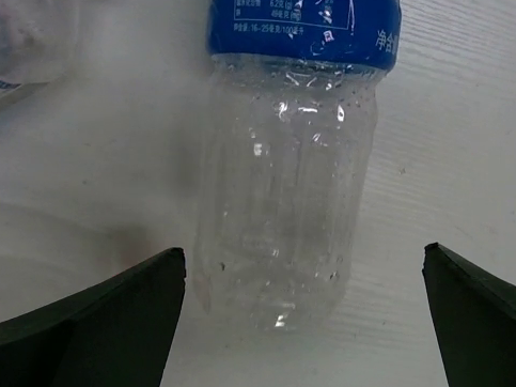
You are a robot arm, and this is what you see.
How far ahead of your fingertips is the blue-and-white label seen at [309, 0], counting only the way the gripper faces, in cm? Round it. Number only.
6

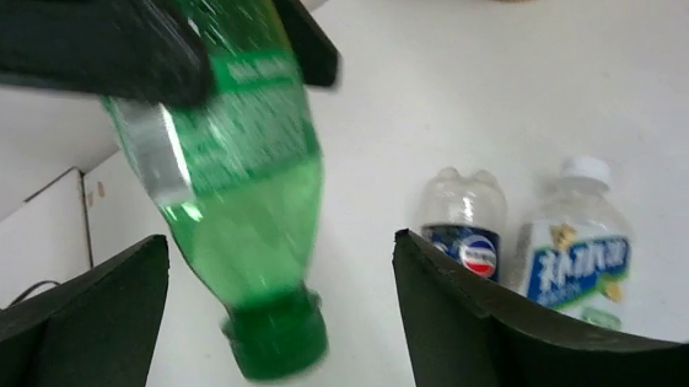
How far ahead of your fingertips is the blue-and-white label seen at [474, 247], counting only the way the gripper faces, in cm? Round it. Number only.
9

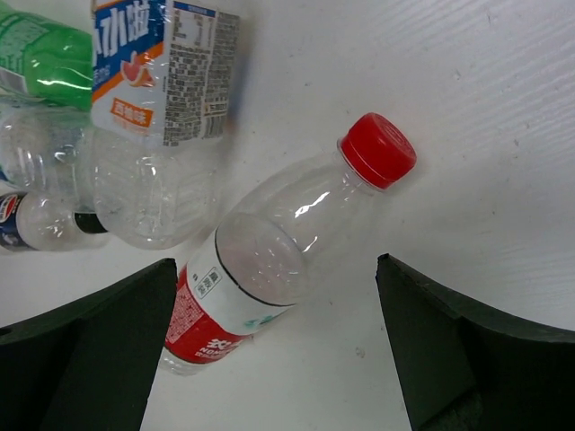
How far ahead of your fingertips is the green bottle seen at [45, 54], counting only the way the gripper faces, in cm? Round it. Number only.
14

